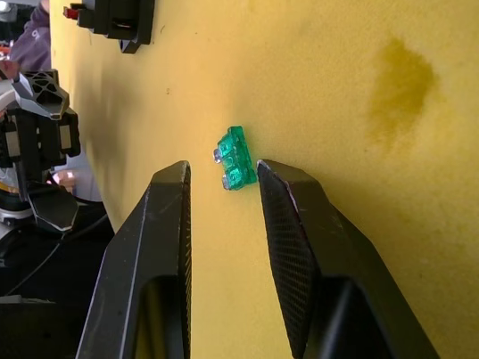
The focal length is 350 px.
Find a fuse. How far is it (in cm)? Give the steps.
Location: (235, 158)
Opposite edges: (225, 132), (241, 187)
Size in the image = √((241 - 225)² + (187 - 132)²) = 57 px
True size ≈ 1.8 cm
Distance from the camera = focal length × true size / size in the image = 350 × 1.8 / 57 = 11.1 cm
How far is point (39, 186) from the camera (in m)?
0.262
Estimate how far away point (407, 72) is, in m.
0.065
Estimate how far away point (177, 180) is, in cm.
8.7
